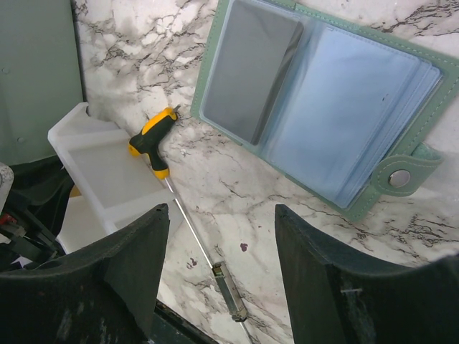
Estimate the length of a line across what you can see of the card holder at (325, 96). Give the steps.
Actual size ≈ 15.7 cm
Edges: (202, 66), (418, 144)
Apparent size = √((418 − 202)² + (144 − 66)²) = 230 px
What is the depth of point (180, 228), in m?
0.306
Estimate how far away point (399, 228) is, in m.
0.172
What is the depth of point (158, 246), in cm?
12.6
